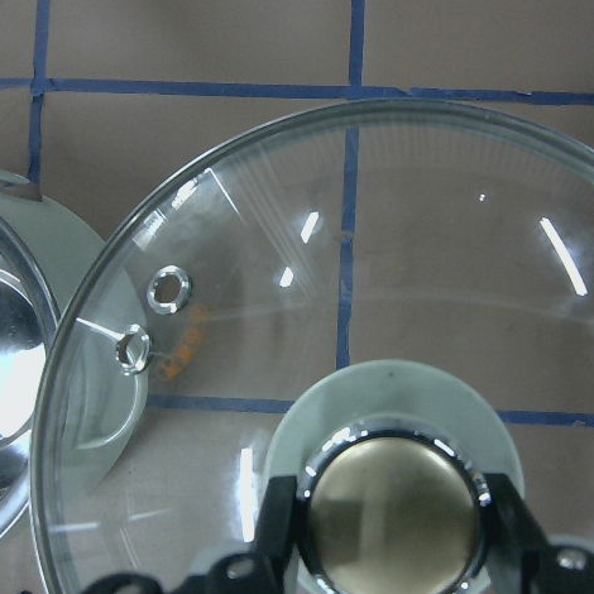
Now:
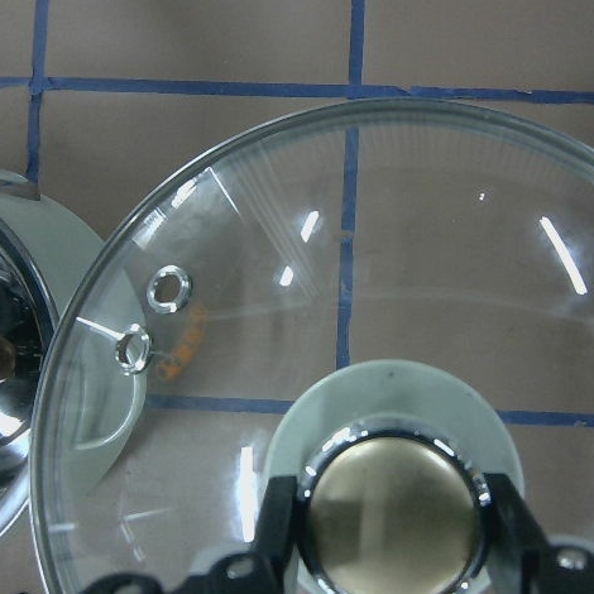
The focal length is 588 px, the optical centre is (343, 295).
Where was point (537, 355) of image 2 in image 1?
[537, 355]
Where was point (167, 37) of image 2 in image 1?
[168, 38]
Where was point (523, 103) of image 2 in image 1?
[523, 104]
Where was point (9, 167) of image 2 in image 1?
[11, 168]
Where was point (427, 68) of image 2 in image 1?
[427, 70]
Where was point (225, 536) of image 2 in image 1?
[225, 536]
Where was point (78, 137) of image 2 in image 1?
[80, 138]
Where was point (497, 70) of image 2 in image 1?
[496, 71]
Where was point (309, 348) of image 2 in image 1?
[309, 348]
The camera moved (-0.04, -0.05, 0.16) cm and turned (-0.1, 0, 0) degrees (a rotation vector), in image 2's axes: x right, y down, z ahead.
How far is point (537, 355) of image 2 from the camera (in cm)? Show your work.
In image 1: (537, 355)
Lens distortion: small
Without the rotation = (537, 355) rotated by (0.1, 0, 0) degrees = (537, 354)
Parallax in y = 354 − 355 = -1 px, too small to triangulate
Estimated depth ≈ 43.0 cm
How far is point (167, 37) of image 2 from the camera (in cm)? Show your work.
In image 1: (168, 38)
Lens distortion: small
Without the rotation = (168, 38) rotated by (0.1, 0, 0) degrees = (168, 37)
Parallax in x = 168 − 167 = 1 px, too small to triangulate
Estimated depth ≈ 43.9 cm
